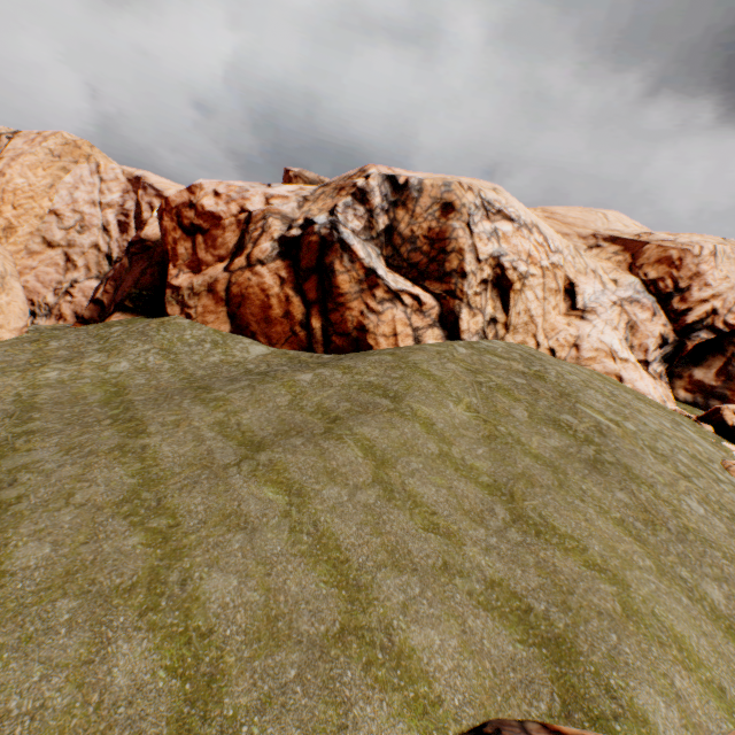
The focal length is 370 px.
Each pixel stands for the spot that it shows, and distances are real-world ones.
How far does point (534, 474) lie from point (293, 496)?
845cm

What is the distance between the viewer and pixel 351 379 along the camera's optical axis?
18.1m

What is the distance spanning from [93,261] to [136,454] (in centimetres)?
5200

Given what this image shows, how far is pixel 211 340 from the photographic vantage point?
25.0 m

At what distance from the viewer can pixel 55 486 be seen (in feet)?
33.0

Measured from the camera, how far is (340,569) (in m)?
8.39

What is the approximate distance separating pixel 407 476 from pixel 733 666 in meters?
8.83

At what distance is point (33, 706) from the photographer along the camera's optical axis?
5.38 m

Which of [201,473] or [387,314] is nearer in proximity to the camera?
[201,473]

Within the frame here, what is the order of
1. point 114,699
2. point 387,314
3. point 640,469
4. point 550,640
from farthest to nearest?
1. point 387,314
2. point 640,469
3. point 550,640
4. point 114,699

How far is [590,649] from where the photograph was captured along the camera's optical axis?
24.8ft

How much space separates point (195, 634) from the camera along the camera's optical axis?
6641mm

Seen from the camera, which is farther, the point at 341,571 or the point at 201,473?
the point at 201,473

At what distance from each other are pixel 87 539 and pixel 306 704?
20.2 feet

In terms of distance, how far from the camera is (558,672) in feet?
23.6

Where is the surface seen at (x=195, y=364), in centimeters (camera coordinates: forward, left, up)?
(2170, 1014, 17)

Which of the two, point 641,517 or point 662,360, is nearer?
point 641,517

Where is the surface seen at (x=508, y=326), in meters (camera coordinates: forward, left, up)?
(26.52, -10.15, 2.94)

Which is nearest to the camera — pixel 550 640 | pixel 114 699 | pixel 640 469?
pixel 114 699

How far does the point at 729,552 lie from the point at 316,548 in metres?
13.7

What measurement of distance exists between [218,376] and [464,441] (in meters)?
13.5

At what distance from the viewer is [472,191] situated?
25609 millimetres

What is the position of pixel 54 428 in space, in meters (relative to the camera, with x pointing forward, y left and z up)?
(13.53, 11.52, -2.26)
